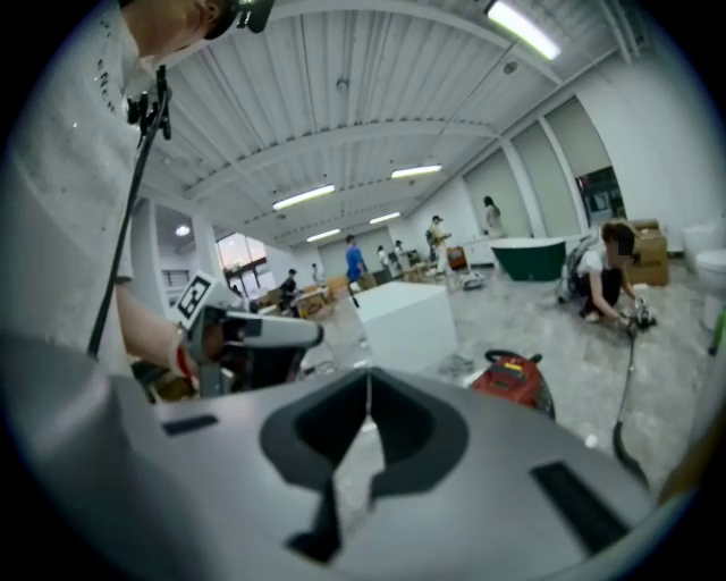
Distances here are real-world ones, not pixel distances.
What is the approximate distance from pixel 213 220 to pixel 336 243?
3.688 meters

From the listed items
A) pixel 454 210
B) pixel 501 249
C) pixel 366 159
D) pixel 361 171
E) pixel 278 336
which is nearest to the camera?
pixel 278 336

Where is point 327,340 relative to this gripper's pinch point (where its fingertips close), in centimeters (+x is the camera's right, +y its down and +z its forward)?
(-64.1, 82.8, 255.9)

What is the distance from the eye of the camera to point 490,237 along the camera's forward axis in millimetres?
3306

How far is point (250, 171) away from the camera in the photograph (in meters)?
1.811

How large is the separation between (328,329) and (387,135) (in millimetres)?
3484

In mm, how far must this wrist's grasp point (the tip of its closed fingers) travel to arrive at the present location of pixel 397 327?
1154

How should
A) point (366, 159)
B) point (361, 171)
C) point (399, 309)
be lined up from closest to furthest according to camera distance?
1. point (399, 309)
2. point (366, 159)
3. point (361, 171)

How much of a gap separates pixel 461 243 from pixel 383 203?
2726mm

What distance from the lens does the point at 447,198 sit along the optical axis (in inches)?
180.40

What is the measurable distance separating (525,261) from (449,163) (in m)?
3.257

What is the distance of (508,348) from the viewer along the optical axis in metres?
1.044

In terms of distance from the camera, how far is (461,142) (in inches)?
104.76

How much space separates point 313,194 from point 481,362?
3.454 m

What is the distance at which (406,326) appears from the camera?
122.6 cm

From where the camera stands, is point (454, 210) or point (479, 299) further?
point (454, 210)

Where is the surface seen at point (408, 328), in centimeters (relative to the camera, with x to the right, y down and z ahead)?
(31.1, 31.0, 123.2)

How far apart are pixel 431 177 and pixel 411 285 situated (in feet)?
12.678

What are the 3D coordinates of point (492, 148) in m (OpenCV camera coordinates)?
(2.681, -2.964, 2.532)

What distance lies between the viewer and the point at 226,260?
4405 mm

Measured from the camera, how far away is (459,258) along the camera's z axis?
4637 millimetres

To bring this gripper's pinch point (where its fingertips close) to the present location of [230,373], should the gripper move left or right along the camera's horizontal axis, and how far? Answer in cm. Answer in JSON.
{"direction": "left", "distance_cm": 13.4}

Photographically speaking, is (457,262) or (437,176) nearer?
(437,176)

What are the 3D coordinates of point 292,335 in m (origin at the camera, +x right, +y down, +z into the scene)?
(-0.070, 0.045, 0.149)

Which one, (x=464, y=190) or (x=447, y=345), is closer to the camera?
(x=447, y=345)

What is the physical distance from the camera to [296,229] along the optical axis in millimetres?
4810

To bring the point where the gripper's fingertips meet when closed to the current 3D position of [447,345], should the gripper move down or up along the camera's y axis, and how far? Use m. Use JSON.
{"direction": "down", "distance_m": 0.440}
